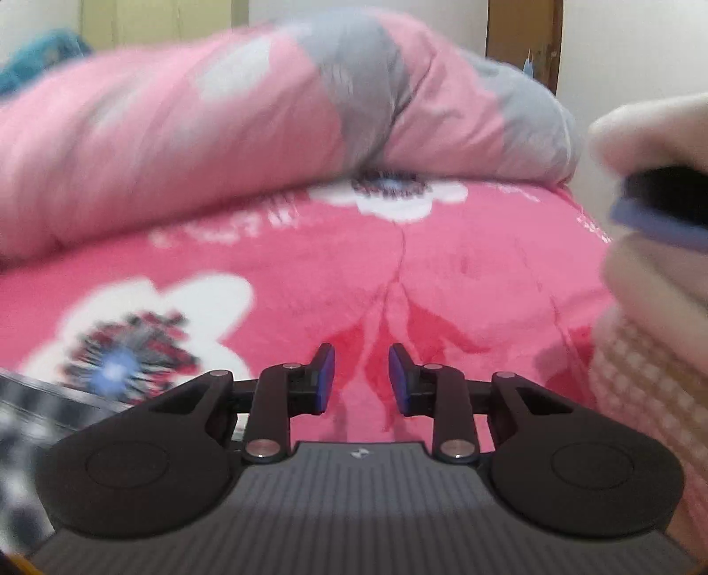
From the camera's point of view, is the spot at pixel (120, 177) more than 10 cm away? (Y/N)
Y
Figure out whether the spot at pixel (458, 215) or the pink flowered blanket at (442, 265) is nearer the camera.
The pink flowered blanket at (442, 265)
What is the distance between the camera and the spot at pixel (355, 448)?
6.3 cm
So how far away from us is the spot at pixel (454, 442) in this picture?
6.1 cm
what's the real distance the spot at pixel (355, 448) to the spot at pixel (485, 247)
31.4 cm
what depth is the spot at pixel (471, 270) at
30.1 cm
